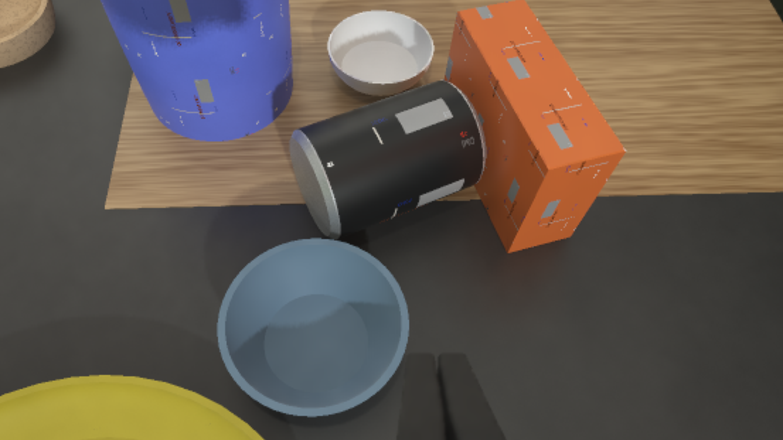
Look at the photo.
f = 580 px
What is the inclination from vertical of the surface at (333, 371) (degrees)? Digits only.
90
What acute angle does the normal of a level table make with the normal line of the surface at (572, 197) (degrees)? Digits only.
90
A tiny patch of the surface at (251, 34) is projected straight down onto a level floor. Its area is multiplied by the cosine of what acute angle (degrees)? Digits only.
89
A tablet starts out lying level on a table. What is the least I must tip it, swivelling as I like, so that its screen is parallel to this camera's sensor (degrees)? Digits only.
33
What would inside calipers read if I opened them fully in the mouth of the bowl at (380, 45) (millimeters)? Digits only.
79
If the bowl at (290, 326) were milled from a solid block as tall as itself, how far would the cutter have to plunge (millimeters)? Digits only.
32
